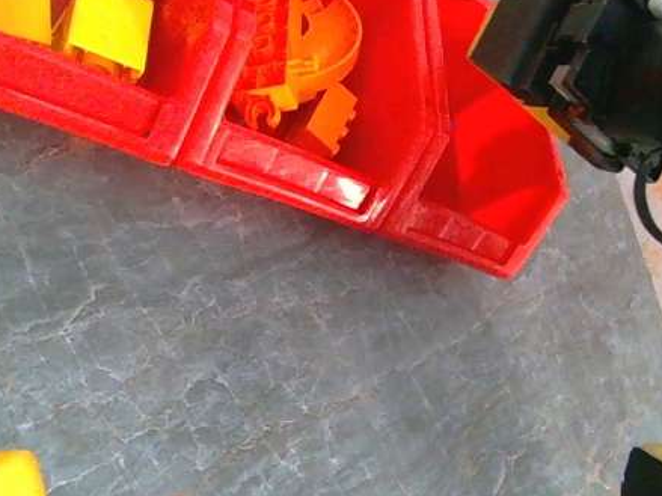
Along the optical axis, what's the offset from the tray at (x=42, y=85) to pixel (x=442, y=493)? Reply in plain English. Measured from the camera, pixel (x=442, y=493) sits behind the tray at (x=42, y=85) by 10.7 cm.
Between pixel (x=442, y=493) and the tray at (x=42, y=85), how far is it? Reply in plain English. The estimated distance from pixel (x=442, y=493) to the tray at (x=42, y=85) is 29.2 cm.
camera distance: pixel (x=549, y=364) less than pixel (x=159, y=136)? No.
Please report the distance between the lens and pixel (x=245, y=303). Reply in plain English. Seen from the camera, pixel (x=245, y=303) lies at a depth of 30.0 cm.
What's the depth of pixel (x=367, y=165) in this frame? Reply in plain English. As far as I can tell, pixel (x=367, y=165) is 34.2 cm from the camera.
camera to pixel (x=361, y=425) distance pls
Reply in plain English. The range from the camera to pixel (x=361, y=425) is 31.9 cm.
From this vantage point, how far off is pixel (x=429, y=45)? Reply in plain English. The distance between the lens and pixel (x=429, y=45) is 33.8 cm.
